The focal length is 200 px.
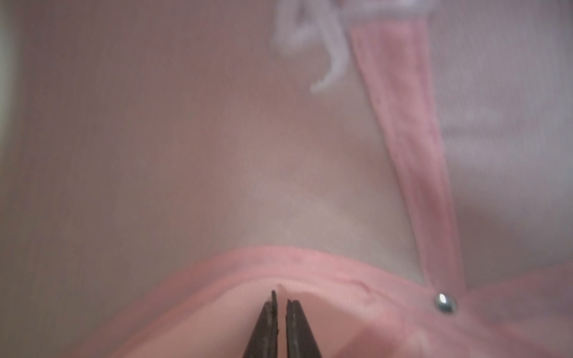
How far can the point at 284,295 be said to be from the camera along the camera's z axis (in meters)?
0.122

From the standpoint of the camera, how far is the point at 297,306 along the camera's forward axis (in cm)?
8.7

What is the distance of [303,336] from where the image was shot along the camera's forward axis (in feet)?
0.227
